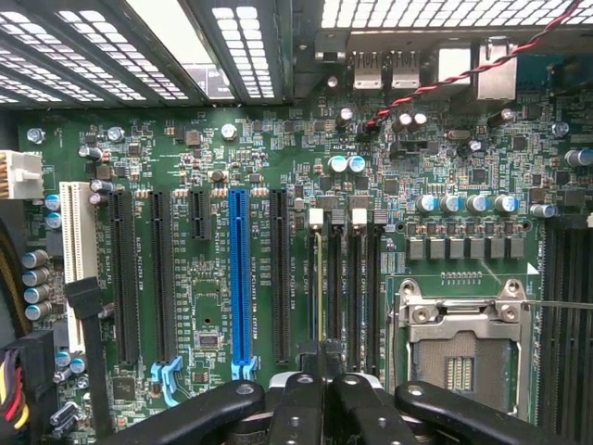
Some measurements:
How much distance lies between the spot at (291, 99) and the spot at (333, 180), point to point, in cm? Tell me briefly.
4.6 cm
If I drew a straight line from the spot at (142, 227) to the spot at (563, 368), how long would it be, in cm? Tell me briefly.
I get 23.9 cm.
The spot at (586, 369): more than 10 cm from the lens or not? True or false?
True
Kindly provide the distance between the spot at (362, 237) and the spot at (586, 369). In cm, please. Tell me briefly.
Around 14.2 cm, point to point.
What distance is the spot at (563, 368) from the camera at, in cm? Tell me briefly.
Looks like 19.6 cm.
